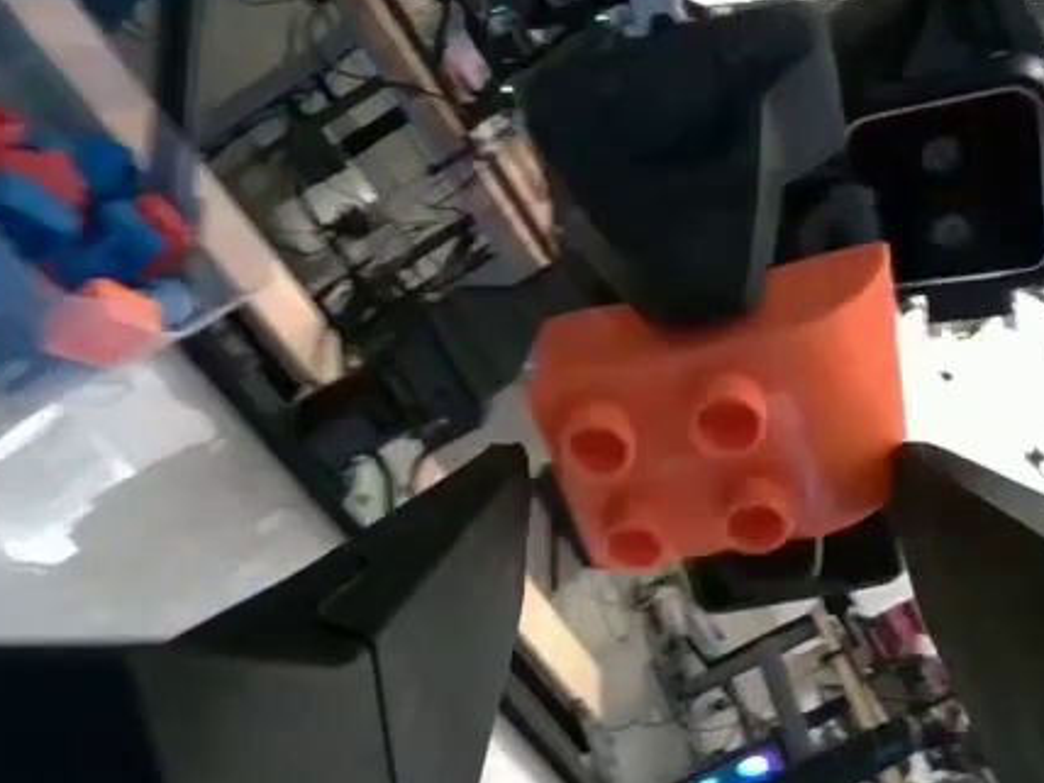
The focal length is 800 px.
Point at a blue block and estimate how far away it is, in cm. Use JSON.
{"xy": [106, 164], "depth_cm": 40.5}
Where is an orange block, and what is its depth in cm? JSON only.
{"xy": [723, 432], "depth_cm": 10.4}
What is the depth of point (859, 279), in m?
0.10
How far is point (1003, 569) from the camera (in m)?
0.08
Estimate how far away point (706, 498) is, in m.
0.11
